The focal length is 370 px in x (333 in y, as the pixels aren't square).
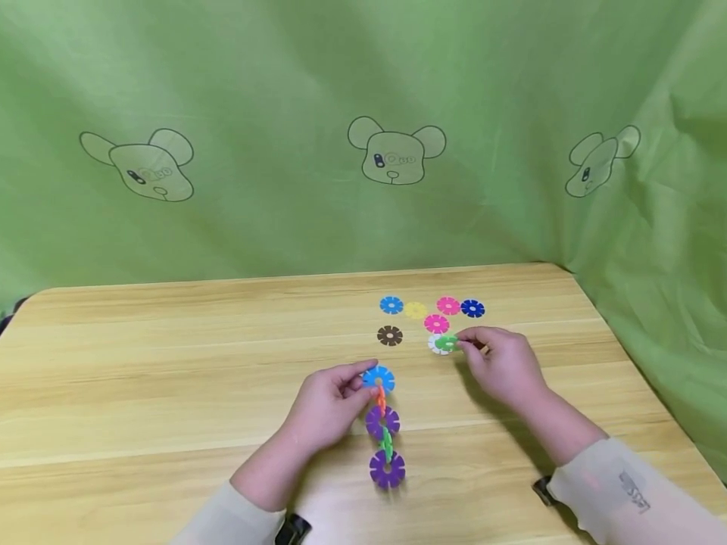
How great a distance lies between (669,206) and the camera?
49.6 cm

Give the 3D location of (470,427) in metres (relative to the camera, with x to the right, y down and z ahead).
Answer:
(0.148, 0.238, 0.509)

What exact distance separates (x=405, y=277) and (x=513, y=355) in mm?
306

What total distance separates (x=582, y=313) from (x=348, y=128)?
538 mm

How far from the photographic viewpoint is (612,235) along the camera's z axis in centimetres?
59.4

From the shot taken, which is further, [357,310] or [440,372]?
[357,310]

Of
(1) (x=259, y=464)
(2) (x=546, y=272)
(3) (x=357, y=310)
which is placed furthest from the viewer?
(2) (x=546, y=272)

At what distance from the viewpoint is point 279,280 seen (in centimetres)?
67.4

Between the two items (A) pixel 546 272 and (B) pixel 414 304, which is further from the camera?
(A) pixel 546 272

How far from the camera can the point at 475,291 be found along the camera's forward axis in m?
0.685

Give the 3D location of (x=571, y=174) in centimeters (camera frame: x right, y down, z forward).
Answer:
(30.0, -15.7, 53.0)

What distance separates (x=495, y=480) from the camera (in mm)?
462

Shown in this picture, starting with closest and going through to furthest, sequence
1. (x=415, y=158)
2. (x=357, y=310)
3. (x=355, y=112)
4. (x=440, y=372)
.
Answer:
(x=355, y=112), (x=415, y=158), (x=440, y=372), (x=357, y=310)

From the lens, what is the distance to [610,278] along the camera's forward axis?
2.040 ft

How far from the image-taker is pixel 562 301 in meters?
0.679

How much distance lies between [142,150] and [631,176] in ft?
2.167

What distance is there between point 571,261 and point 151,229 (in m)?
0.735

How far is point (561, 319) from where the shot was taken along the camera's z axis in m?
0.648

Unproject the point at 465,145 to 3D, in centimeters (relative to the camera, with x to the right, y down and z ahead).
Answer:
(13.0, -18.1, 47.1)

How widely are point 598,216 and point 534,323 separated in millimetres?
224

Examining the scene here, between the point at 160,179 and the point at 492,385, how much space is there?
1.658ft

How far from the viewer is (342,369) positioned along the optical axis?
0.435 metres
